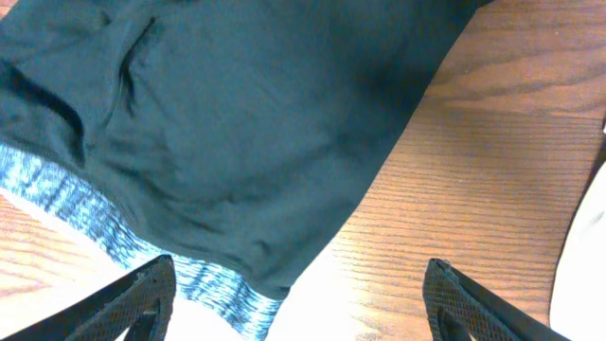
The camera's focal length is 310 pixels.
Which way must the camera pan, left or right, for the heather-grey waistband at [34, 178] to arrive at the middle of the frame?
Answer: left
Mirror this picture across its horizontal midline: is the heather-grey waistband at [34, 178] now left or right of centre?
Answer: left
